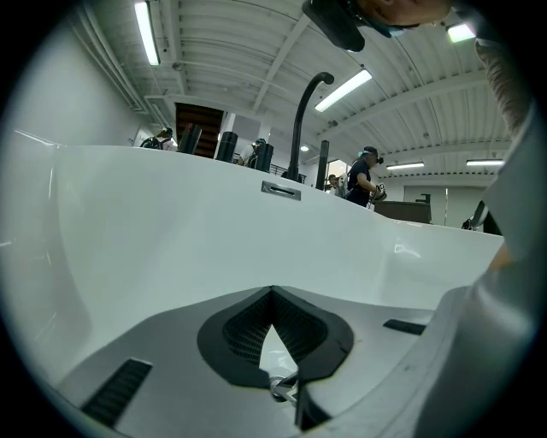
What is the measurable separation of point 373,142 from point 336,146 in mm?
1086

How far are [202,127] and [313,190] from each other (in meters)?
3.951

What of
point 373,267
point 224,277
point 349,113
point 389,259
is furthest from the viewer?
point 349,113

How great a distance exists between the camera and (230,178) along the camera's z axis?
26.4 cm

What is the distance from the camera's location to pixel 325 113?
226.6 cm

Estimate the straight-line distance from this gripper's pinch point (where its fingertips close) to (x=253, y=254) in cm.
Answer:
19.1

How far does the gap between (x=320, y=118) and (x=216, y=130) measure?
2.647 metres

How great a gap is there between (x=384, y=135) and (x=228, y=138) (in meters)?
3.921

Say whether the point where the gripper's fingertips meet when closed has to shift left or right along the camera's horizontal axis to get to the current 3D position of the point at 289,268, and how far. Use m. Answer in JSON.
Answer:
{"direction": "right", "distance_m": 0.032}

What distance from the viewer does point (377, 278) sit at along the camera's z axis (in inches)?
20.79

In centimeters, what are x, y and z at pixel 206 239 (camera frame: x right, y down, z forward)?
(-14.1, 4.0, 25.1)

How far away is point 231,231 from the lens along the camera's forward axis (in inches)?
10.63

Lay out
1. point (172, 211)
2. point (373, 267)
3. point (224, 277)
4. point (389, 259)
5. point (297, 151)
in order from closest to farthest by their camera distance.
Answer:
point (172, 211)
point (224, 277)
point (297, 151)
point (373, 267)
point (389, 259)

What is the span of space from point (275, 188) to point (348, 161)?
4.706m

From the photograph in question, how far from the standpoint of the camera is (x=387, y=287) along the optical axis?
0.603 metres

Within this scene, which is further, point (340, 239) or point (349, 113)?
point (349, 113)

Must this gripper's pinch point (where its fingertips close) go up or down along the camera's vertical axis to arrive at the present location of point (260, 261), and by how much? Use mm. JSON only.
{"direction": "down", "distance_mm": 45}

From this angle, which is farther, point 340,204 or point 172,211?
point 340,204

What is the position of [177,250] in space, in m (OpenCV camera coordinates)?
(-0.200, 0.063, 0.228)

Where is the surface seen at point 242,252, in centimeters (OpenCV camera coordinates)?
(-7.1, 7.4, 28.1)

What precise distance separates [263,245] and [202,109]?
383.1 centimetres

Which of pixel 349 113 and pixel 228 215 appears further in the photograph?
pixel 349 113

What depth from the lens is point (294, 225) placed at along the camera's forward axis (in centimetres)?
32.8

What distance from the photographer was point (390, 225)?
555 mm

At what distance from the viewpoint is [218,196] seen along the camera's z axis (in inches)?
10.12

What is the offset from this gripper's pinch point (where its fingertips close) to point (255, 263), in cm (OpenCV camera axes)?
(-5.1, 4.8, 18.4)

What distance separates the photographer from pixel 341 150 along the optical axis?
3.548 m
